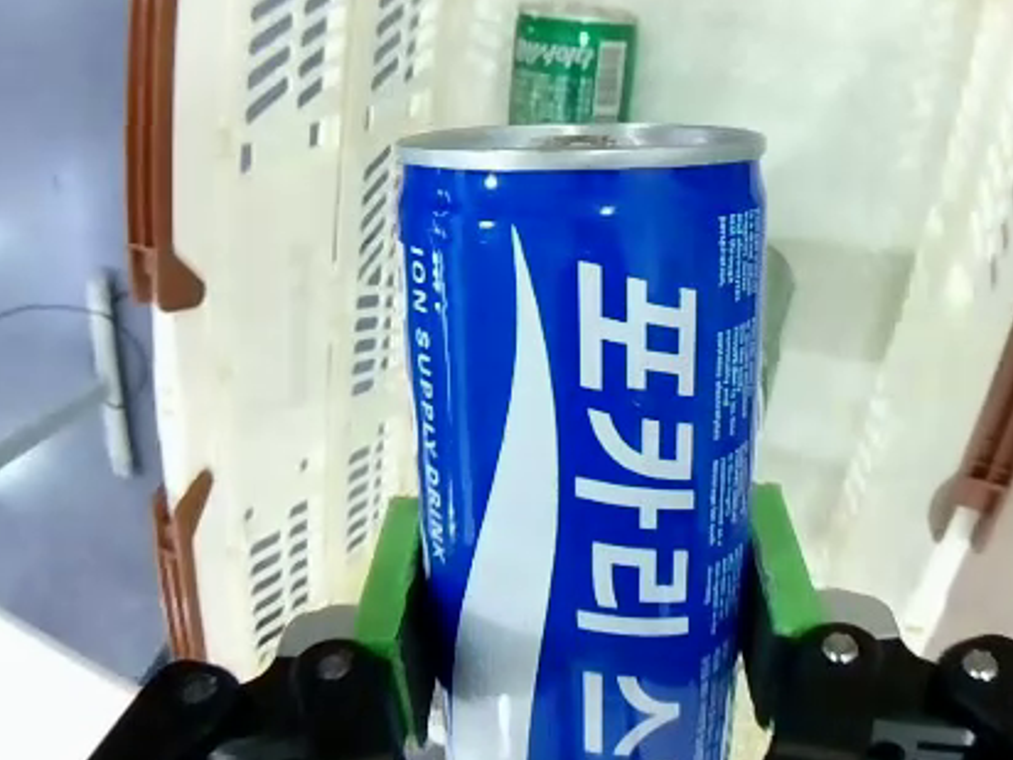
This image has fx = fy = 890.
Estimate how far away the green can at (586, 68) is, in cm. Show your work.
Real size ≈ 4.9 cm
Endpoints: (513, 64), (633, 72)
Apparent size = √((633 − 513)² + (72 − 64)²) = 120 px
Distance from the camera = focal length × real size ÷ apparent size = 890 × 4.9 ÷ 120 = 36.3 cm
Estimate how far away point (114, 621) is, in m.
2.146
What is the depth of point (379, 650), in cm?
10.5
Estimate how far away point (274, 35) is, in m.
0.277
